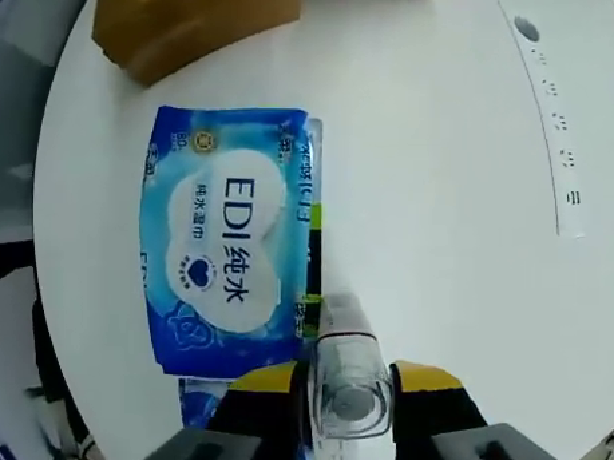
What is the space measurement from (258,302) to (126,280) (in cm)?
13.6

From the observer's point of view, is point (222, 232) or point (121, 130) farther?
point (121, 130)

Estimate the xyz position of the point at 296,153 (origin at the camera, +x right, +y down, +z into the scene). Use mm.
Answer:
(-7, -45, 161)

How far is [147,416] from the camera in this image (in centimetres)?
20.6

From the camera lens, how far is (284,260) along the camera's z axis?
163 millimetres

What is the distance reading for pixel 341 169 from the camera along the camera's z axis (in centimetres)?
19.9

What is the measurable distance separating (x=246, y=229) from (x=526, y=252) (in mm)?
230

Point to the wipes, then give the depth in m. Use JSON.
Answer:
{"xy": [228, 240], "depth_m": 0.161}

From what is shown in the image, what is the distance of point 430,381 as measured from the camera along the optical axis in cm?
7.6

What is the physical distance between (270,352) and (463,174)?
192mm

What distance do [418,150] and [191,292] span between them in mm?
187

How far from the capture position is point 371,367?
9.6cm

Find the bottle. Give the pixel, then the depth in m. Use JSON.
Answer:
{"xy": [347, 380], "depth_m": 0.088}

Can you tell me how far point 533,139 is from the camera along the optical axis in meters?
0.193

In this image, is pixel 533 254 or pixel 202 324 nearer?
pixel 202 324

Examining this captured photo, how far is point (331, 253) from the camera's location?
199 millimetres

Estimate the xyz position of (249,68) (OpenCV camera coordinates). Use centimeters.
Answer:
(-5.1, -13.2, 20.2)

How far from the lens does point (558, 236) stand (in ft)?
0.628
